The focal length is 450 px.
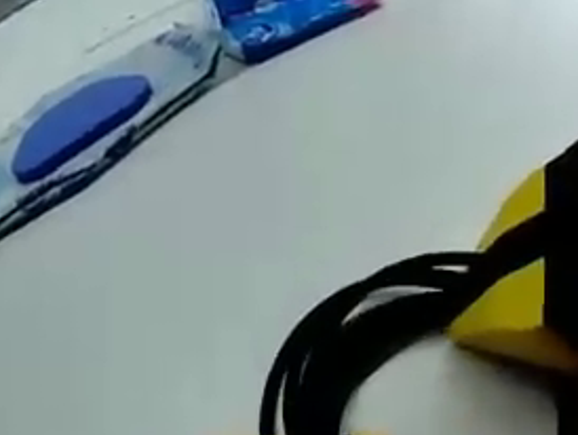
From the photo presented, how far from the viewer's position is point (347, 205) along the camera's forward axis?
0.189 m

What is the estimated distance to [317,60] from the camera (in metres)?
0.280

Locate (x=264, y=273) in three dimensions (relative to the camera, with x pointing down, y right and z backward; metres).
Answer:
(0.022, -0.009, -0.174)

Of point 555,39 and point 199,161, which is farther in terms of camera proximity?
point 555,39

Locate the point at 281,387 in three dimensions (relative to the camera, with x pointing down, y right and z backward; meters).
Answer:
(0.056, -0.003, -0.140)

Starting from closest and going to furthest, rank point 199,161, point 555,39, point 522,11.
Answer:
point 199,161 < point 555,39 < point 522,11

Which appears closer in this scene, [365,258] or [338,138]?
[365,258]

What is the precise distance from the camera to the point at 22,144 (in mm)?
275

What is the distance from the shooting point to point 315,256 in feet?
0.574

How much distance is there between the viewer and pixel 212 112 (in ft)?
0.859

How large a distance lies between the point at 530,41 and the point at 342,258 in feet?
0.712

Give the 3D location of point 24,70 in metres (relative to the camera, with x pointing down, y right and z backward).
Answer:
(-0.177, -0.309, -0.439)

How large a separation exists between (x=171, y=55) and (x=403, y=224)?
216 mm

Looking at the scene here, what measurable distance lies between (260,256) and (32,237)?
142 mm

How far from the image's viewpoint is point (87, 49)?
412 mm

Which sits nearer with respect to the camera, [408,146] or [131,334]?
[131,334]

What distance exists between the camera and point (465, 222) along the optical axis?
170 mm

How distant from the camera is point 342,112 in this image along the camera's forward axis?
23.4 centimetres

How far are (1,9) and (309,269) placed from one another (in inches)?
100.83

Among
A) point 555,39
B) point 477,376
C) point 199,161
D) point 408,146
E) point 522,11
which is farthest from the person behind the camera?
point 522,11

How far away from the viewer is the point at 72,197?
0.239m

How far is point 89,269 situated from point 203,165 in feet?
0.256
